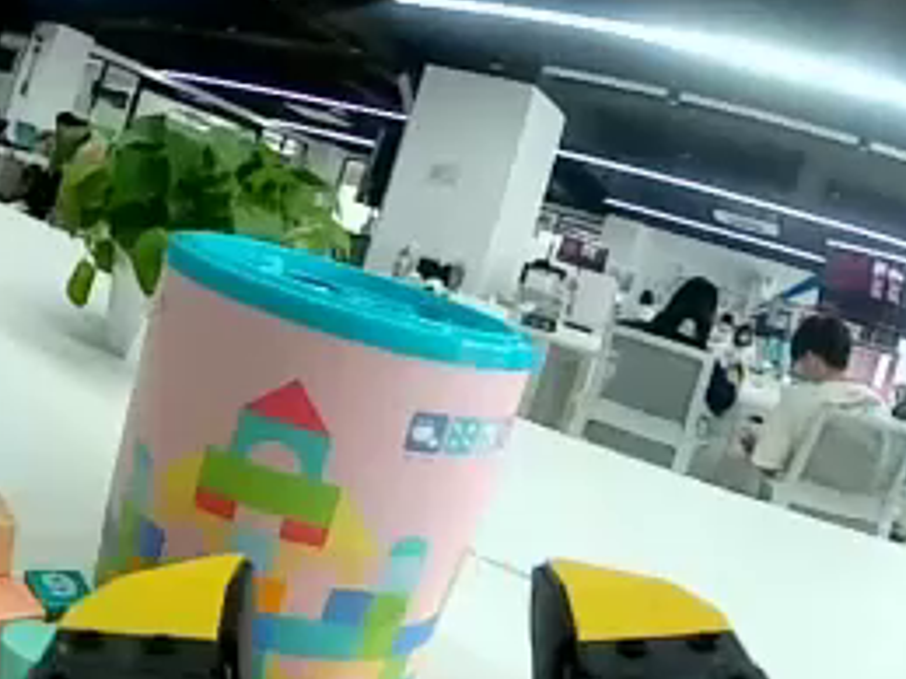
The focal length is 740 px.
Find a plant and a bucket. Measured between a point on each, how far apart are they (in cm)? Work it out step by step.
Plant: at (173, 176), depth: about 75.8 cm
Bucket: at (320, 411), depth: about 29.4 cm
Gap across the image: about 23.0 cm
Depth gap = 75.8 - 29.4 = 46.4 cm
Straight-line distance = sqrt(gap across the image^2 + depth gap^2) = sqrt(23.0^2 + 46.4^2) = 51.8 cm
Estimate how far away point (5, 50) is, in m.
5.787
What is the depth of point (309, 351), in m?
0.294
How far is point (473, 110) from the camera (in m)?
5.727
